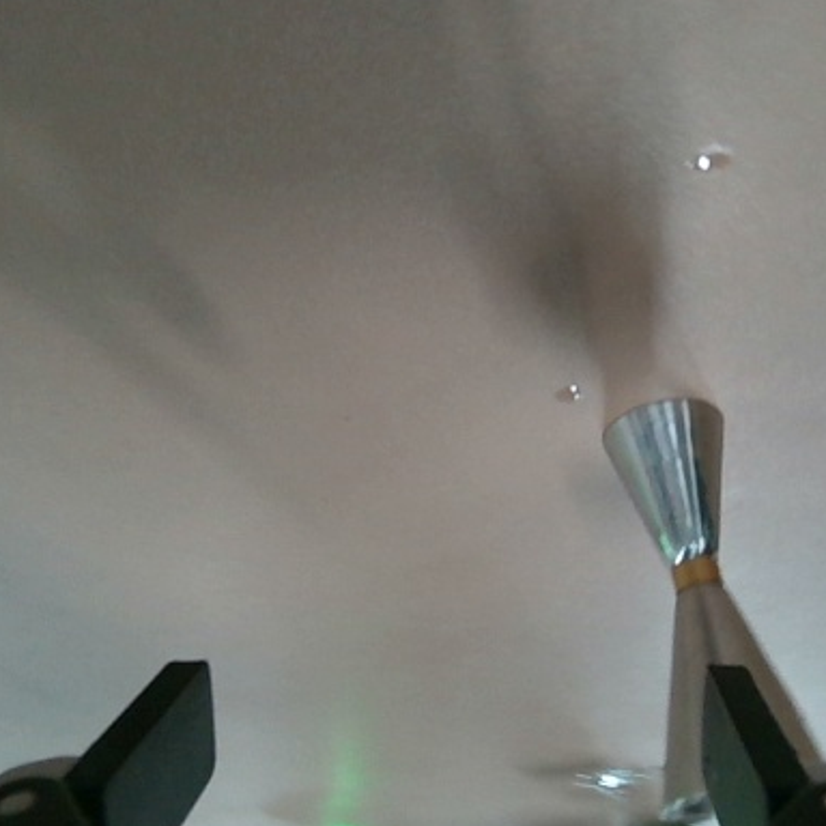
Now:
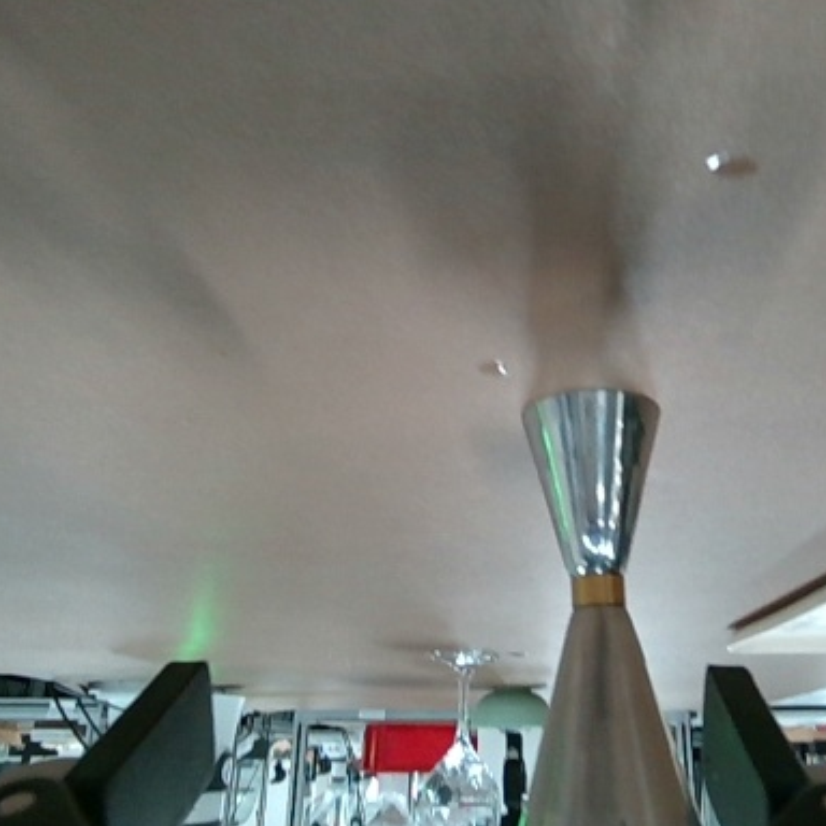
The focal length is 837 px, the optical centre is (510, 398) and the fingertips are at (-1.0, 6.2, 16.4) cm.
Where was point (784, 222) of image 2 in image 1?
[777, 205]
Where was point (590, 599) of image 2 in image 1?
[689, 580]
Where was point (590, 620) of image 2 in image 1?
[691, 601]
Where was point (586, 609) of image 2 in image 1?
[687, 591]
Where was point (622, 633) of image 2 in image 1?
[723, 609]
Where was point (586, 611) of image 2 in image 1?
[687, 594]
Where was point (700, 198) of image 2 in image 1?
[693, 195]
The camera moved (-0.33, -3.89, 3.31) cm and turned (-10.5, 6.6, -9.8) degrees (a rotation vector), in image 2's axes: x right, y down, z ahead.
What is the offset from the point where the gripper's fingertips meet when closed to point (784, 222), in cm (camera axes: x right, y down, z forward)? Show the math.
Same point in image 1: (777, 205)
Lens distortion: small
Corrected for the turn = (777, 205) rotated by (10.5, -6.6, 9.8) degrees = (729, 87)
Disparity in y = 87 - 222 = -135 px
Pixels from centre = 87 - 398 = -311 px
Depth = (focal length × move down - pixels from centre × move ahead) / disparity = (837 × (-3.89) - (-311) × 3.31) / (-135) = (-3255.93 - (-1029.41)) / (-135) = -2226.52 / (-135) = 16.5 cm
Right of the camera = (x - centre x) × depth / focal length = (784 - 510) × 16.5 / 837 = 5.4 cm
Down from the camera = (y - centre y) × depth / focal length = (222 - 398) × 16.5 / 837 = -3.5 cm
Offset = (right, down, depth) - fingertips = (5.4, -3.5, 16.5) - (-1.0, 6.2, 16.4) = (6.4, -9.7, 0.1) cm
Between the fingers? no
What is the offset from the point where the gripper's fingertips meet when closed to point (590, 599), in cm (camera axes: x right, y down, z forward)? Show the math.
Same point in image 1: (689, 580)
Lens distortion: small
Corrected for the turn = (689, 580) rotated by (10.5, -6.6, 9.8) degrees = (568, 441)
Disparity in y = 441 - 599 = -158 px
Pixels from centre = 441 - 398 = 43 px
Depth = (focal length × move down - pixels from centre × move ahead) / disparity = (837 × (-3.89) - 43 × 3.31) / (-158) = (-3255.93 - 142.33) / (-158) = -3398.26 / (-158) = 21.5 cm
Right of the camera = (x - centre x) × depth / focal length = (590 - 510) × 21.5 / 837 = 2.1 cm
Down from the camera = (y - centre y) × depth / focal length = (599 - 398) × 21.5 / 837 = 5.2 cm
Offset = (right, down, depth) - fingertips = (2.1, 5.2, 21.5) - (-1.0, 6.2, 16.4) = (3.1, -1.0, 5.1) cm
Between the fingers? no
